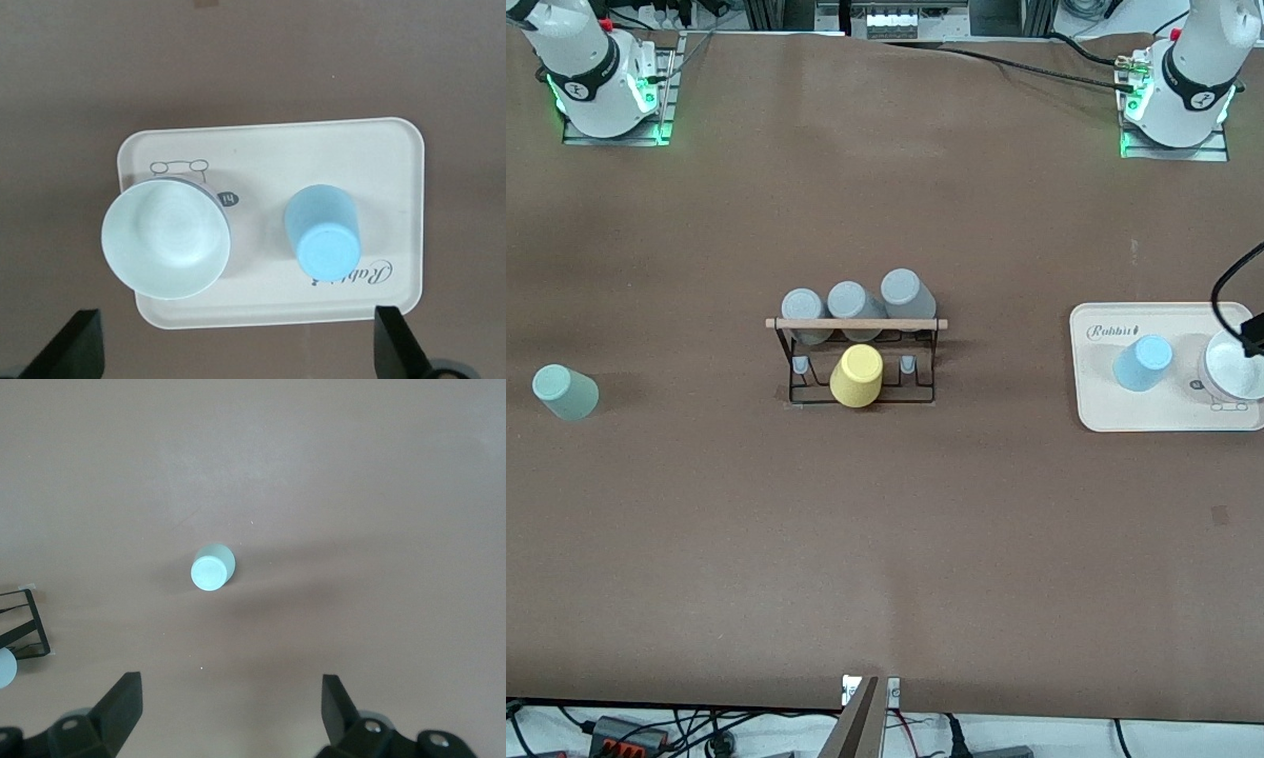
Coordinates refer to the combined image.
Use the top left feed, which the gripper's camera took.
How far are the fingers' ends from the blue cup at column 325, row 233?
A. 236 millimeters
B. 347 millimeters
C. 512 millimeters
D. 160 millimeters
A
